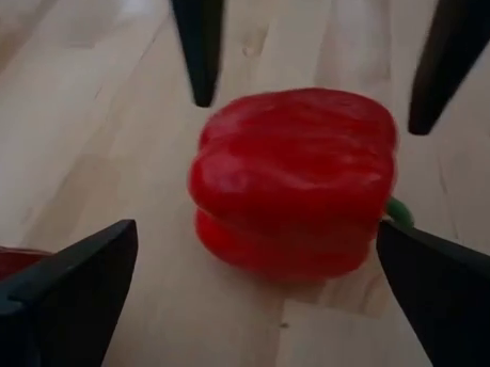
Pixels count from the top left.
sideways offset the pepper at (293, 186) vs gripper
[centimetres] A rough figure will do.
1 cm to the right
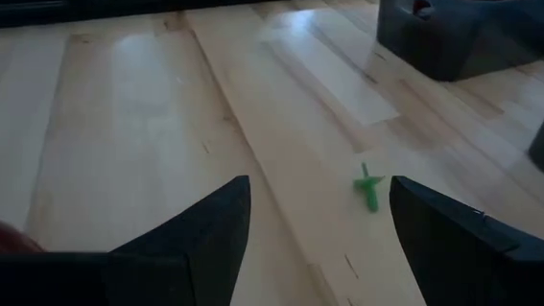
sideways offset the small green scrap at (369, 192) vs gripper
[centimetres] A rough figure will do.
4 cm to the right
